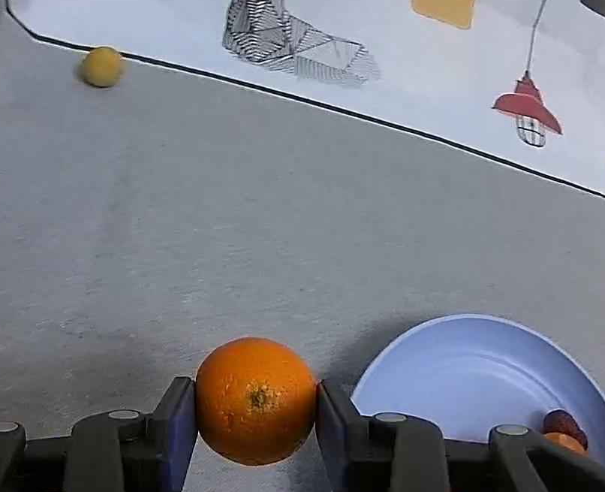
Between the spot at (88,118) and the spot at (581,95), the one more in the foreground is the spot at (88,118).
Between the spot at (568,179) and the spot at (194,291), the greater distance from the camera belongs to the spot at (568,179).
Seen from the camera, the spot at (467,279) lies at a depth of thirty-four centimetres.
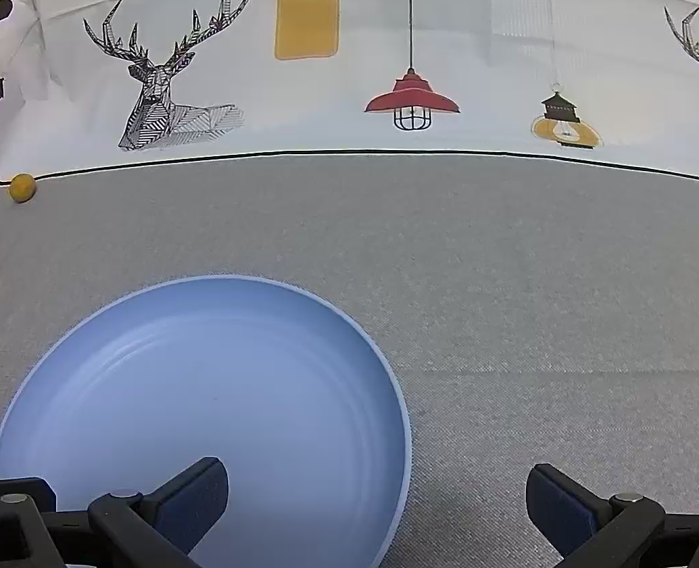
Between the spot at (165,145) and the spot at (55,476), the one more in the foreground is the spot at (55,476).
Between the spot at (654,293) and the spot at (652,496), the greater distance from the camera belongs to the spot at (654,293).
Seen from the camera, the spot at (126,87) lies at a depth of forty-seven centimetres.
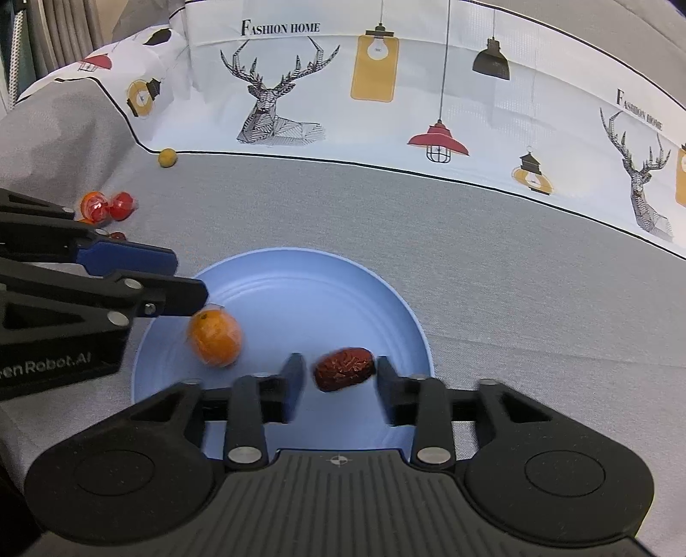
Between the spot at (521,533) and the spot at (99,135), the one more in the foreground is the spot at (521,533).
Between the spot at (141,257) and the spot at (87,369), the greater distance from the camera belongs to the spot at (141,257).
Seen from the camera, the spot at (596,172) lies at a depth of thirty-five centimetres.
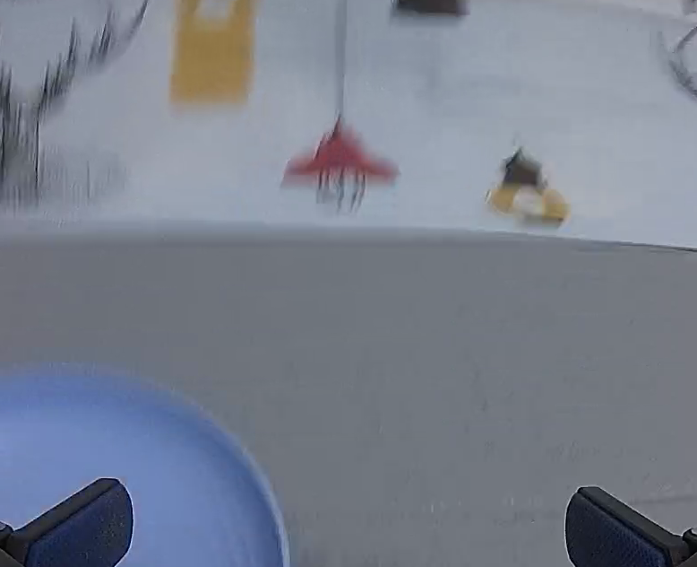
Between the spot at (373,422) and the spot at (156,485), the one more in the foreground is the spot at (156,485).
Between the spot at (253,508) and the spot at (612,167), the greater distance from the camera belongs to the spot at (612,167).
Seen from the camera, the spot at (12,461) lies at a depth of twenty-eight centimetres.
